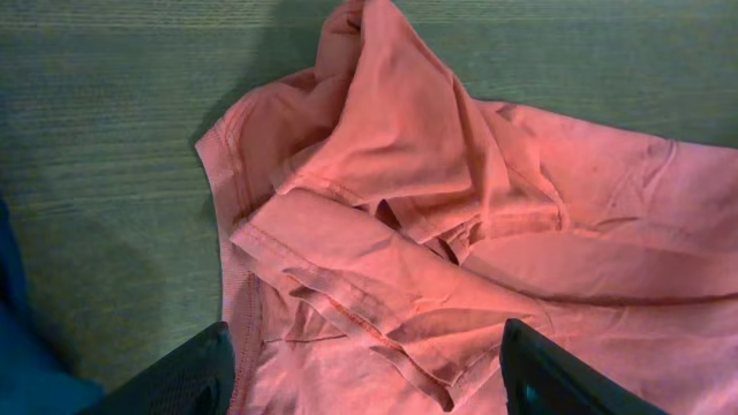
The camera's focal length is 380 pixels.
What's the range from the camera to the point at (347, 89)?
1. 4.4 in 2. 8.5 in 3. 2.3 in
2
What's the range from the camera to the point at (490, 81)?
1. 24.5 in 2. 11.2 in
2
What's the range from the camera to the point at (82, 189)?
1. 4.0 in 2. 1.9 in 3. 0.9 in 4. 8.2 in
4
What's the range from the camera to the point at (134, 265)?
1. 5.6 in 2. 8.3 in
2
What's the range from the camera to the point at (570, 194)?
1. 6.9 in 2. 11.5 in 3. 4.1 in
2
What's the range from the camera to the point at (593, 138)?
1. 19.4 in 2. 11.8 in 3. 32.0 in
2
